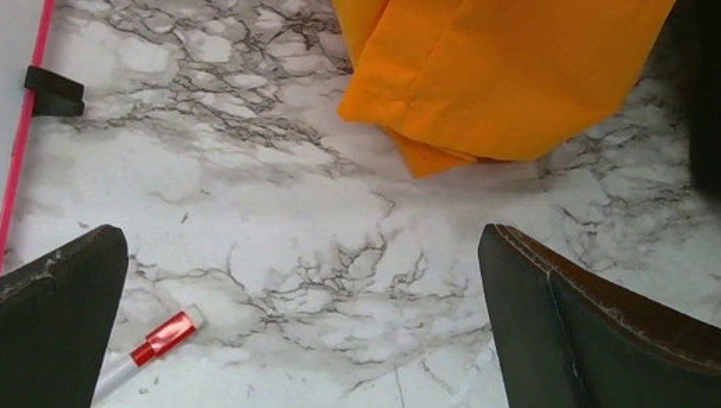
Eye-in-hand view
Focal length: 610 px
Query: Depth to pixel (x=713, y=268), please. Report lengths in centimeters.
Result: Maybe 42.7cm.
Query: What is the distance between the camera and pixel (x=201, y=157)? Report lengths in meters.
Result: 0.362m.
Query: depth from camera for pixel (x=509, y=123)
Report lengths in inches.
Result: 13.3in.
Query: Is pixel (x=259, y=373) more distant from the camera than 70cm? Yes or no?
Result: no
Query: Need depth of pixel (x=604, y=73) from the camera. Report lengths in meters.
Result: Approximately 0.295m.
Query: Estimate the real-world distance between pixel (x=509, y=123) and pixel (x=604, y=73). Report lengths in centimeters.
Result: It comes to 5.9cm.
